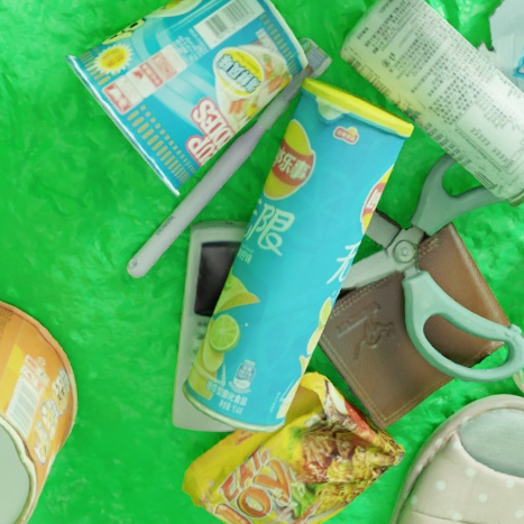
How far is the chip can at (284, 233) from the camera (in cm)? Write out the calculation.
Edge pixels: (362, 99), (219, 420)
True size across the view ≈ 21.6 cm
Size in the image = √((362 - 219)² + (420 - 99)²) = 351 px
Focal length ≈ 1030 px
Distance from the camera = focal length · true size / size in the image = 1030 · 21.6 / 351 = 63.4 cm
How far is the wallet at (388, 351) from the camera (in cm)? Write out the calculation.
Edge pixels: (341, 377), (485, 279)
True size across the view ≈ 12.1 cm
Size in the image = √((485 - 341)² + (377 - 279)²) = 174 px
Distance from the camera = focal length · true size / size in the image = 1030 · 12.1 / 174 = 71.6 cm
